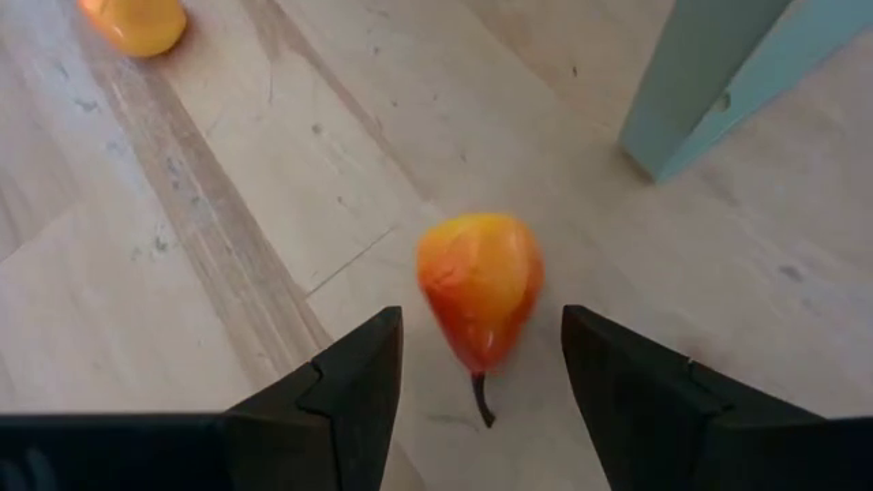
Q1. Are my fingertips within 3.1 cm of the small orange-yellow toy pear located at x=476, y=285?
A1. yes

